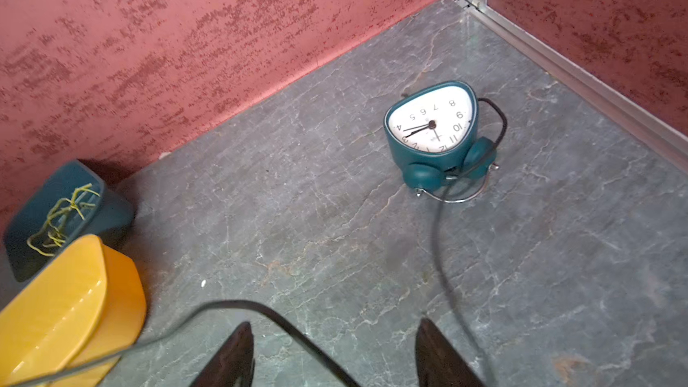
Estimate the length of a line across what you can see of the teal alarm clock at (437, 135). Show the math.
Physical size ≈ 9.0 cm
Opposite edges: (421, 90), (453, 180)
Size in the image = √((453 - 421)² + (180 - 90)²) = 96 px
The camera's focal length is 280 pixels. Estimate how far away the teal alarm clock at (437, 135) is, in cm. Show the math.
Distance = focal length × physical size / size in the image = 280 × 9.0 / 96 = 26.2 cm
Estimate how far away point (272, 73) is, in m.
0.494
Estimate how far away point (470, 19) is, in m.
0.383
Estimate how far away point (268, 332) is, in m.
0.270
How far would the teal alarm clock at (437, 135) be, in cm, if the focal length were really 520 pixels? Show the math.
Distance = focal length × physical size / size in the image = 520 × 9.0 / 96 = 48.8 cm
